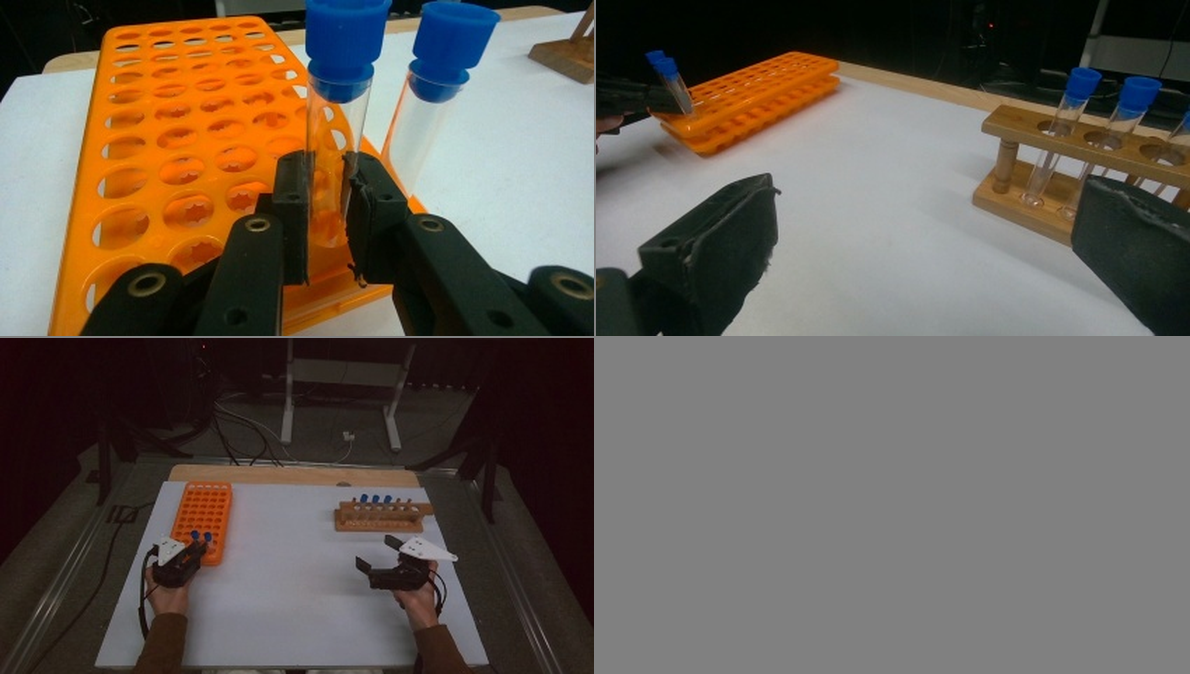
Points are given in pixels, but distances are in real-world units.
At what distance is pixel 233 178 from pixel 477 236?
0.135 meters

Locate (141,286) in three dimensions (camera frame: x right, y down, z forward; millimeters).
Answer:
(-30, 23, 59)

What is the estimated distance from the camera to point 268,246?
65 mm

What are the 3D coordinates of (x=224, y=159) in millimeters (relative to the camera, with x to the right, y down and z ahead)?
(-31, -4, 133)

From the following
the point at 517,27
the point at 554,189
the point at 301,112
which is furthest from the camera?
the point at 517,27

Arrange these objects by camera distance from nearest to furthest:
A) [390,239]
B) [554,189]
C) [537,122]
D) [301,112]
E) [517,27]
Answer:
[390,239]
[301,112]
[554,189]
[537,122]
[517,27]

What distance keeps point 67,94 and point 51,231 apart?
5.86 inches

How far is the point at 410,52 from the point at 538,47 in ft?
0.444

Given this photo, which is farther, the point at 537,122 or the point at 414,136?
the point at 537,122

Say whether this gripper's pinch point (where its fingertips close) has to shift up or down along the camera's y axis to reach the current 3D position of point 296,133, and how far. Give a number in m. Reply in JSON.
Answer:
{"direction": "up", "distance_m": 0.023}

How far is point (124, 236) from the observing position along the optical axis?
105mm

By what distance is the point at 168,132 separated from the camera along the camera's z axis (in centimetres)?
14.5

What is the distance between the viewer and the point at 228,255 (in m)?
0.062

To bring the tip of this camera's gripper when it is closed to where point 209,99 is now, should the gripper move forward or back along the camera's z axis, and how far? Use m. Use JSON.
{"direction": "forward", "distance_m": 0.054}

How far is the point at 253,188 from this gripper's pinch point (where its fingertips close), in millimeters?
29

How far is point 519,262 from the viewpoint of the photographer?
0.154 m

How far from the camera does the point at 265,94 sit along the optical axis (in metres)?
0.173

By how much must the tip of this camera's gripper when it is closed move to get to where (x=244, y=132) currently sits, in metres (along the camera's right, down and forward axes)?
(-0.035, -0.024, 0.033)

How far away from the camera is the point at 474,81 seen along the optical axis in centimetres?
29.5

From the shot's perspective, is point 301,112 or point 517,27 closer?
point 301,112

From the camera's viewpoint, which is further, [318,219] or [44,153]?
[44,153]

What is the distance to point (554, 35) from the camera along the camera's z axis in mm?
395

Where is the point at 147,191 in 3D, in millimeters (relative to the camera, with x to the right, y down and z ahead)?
(-57, 9, 117)

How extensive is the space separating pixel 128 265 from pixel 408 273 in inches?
3.30

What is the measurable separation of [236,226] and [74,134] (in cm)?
20.6

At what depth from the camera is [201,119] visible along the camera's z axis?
0.498ft

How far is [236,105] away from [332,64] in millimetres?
108
